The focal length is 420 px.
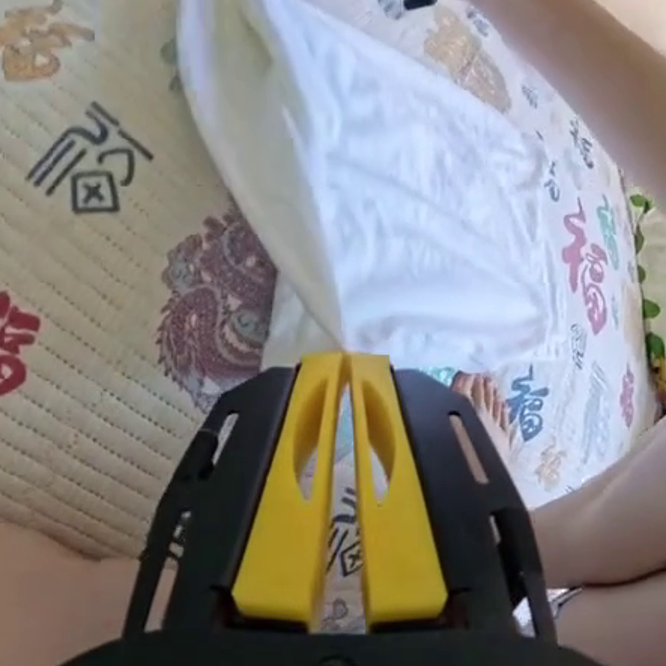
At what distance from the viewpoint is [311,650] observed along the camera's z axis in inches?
1.87

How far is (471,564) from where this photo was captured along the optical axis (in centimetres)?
6.3

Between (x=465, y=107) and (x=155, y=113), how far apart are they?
41.8 cm

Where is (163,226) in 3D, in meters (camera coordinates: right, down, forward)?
(-0.113, -0.071, 0.262)

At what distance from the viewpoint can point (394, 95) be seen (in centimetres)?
42.1

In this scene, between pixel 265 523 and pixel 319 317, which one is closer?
pixel 265 523

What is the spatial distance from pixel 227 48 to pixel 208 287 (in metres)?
0.208

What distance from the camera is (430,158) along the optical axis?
1.441 feet

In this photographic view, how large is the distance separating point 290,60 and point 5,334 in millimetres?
323

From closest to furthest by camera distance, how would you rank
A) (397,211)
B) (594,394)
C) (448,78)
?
1. (397,211)
2. (448,78)
3. (594,394)

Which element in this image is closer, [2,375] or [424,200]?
[2,375]

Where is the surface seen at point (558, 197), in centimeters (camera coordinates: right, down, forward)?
(39.2, -23.9, 65.0)

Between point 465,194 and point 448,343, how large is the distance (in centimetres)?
18.1

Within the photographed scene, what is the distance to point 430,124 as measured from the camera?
450 mm

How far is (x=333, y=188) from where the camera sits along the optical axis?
35.3 centimetres

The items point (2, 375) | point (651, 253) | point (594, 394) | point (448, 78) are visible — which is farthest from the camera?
point (651, 253)

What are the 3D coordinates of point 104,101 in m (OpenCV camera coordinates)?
(-0.156, -0.157, 0.239)

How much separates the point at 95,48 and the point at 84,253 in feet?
0.512

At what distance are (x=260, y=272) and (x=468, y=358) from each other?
0.259 meters

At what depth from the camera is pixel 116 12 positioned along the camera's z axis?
244 mm

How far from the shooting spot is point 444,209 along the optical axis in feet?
1.439

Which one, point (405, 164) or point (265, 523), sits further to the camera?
point (405, 164)

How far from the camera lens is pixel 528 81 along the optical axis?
682 millimetres
